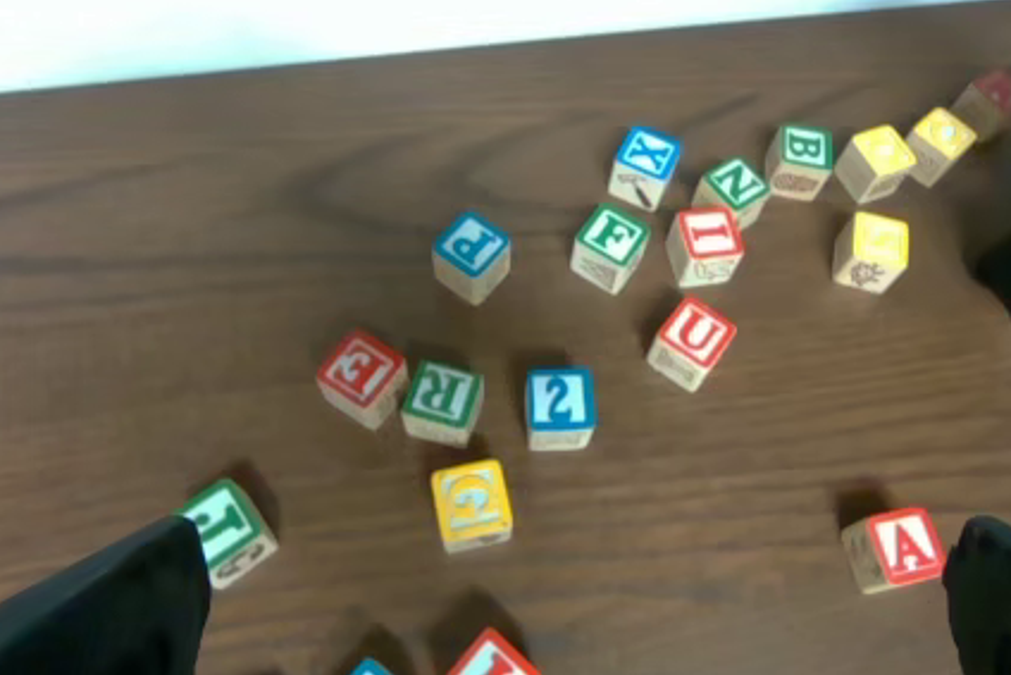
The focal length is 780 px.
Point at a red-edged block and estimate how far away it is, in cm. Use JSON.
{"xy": [361, 380], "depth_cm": 35.0}
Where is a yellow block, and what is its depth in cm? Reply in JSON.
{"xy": [881, 144], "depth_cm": 44.8}
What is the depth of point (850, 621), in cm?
35.1
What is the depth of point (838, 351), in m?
0.42
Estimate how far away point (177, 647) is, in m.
0.09
